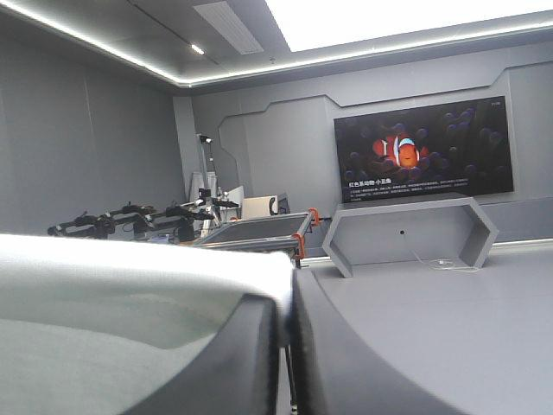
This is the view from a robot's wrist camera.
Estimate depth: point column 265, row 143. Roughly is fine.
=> Around 1.6 metres.
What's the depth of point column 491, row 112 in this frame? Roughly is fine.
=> Around 1.5 metres.
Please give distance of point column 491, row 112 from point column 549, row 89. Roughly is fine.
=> Around 0.2 metres.
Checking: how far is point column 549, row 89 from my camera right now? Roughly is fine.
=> Around 1.4 metres.
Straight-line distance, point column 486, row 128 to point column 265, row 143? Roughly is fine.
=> Around 0.8 metres.
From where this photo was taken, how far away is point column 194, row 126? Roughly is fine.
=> Around 1.7 metres.
